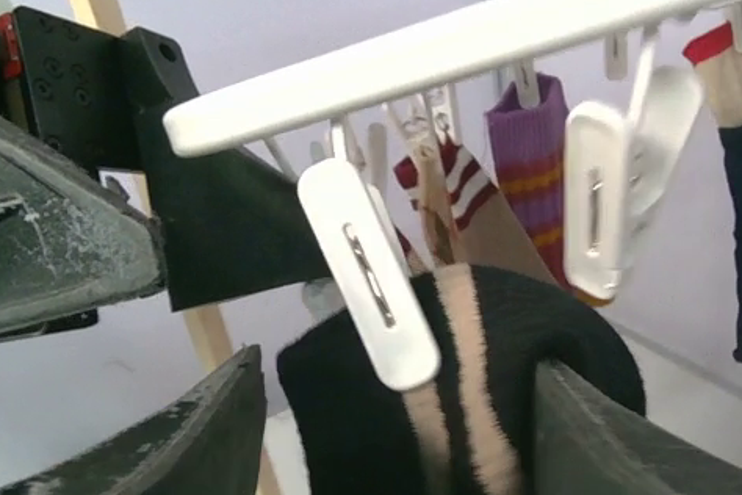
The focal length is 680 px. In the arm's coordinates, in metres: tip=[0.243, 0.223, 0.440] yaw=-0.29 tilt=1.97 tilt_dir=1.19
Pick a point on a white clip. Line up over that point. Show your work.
White clip: at (367, 276)
Where the gripper would land: (394, 360)
Offset right in the picture: about -0.001 m
Offset up in the picture: about -0.001 m
Picture right, in the arm's axes = (cos(yaw), sin(yaw)) = (cos(-0.29), sin(-0.29)) = (0.958, -0.286)
Picture up, in the arm's axes = (-sin(yaw), cos(yaw)) = (0.286, 0.958)
Move = offset right * picture right + offset up * picture up = -0.001 * (0.958, -0.286) + (-0.001) * (0.286, 0.958) = (-0.001, -0.001) m
Goal = tip + move = (0.243, 0.223) + (-0.001, -0.001) = (0.242, 0.222) m
Length of the move = sqrt((-0.001)^2 + (-0.001)^2) = 0.001 m
Lined up before the move (within 0.02 m)? 0.001 < 0.02, so yes
